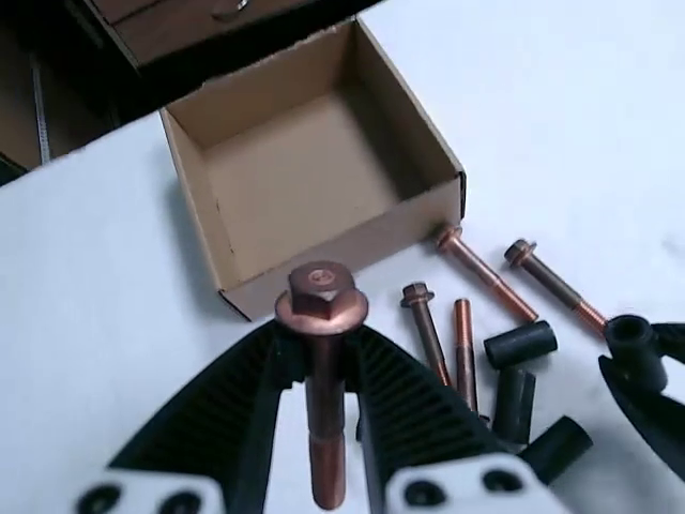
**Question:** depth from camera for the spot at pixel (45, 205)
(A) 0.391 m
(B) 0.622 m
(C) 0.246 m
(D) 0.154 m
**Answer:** A

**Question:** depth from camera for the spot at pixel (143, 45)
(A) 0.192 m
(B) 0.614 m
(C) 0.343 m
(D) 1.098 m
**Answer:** D

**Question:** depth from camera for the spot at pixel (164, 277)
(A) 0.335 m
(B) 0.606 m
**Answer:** A

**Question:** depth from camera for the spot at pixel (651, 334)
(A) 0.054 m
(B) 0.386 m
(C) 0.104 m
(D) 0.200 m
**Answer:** D

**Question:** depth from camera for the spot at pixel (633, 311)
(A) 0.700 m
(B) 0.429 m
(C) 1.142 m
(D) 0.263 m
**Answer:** D

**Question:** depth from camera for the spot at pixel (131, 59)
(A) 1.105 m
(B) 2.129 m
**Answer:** A

